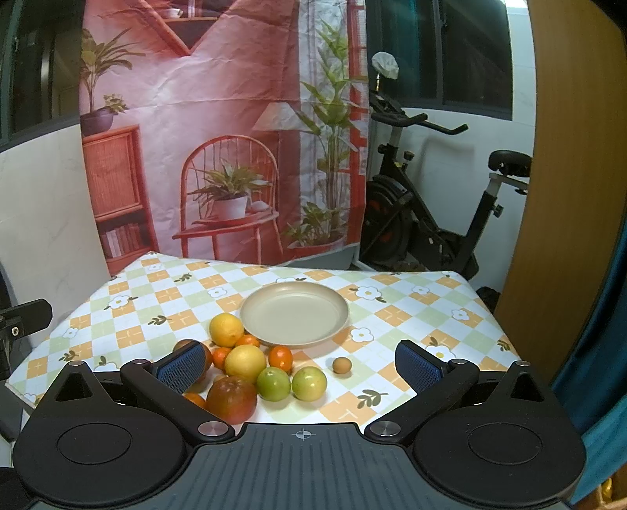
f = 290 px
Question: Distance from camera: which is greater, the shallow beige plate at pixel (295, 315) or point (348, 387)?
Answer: The shallow beige plate at pixel (295, 315)

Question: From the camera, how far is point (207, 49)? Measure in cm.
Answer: Approximately 77.2 centimetres

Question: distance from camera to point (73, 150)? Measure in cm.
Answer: Approximately 86.3 centimetres

